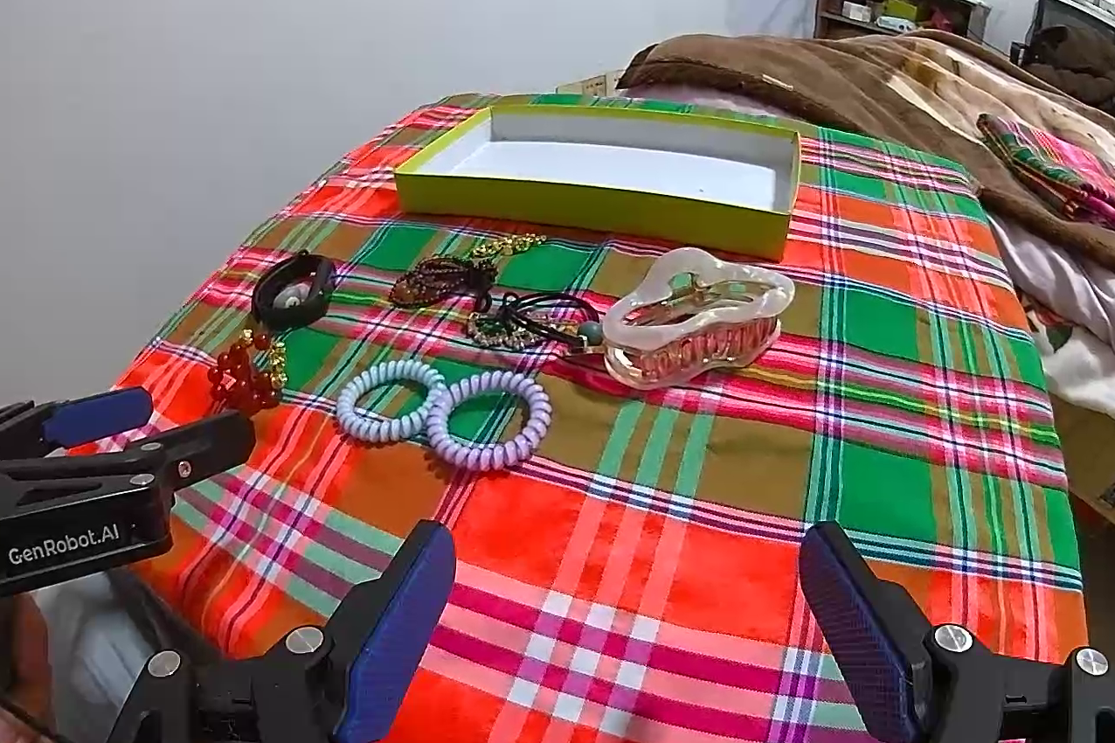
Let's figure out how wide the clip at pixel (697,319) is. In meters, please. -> My estimate is 0.058 m.
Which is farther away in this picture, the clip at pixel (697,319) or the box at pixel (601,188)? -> I think the box.
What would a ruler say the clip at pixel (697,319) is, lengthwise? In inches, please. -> About 3.4 in, I think.
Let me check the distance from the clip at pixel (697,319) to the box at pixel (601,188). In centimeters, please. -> About 12.8 cm, straight-line.
